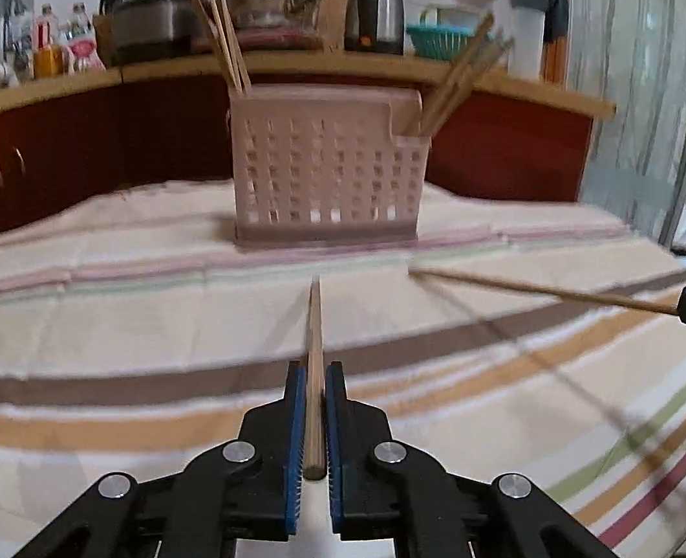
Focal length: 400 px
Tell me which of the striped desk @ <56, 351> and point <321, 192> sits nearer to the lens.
The striped desk @ <56, 351>.
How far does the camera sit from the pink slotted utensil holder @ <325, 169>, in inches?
13.3 inches.
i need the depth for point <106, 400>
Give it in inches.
7.7 inches.
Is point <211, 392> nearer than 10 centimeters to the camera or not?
No.
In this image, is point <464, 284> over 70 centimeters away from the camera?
No.
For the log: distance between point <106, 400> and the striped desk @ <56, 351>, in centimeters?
6.8 centimeters.
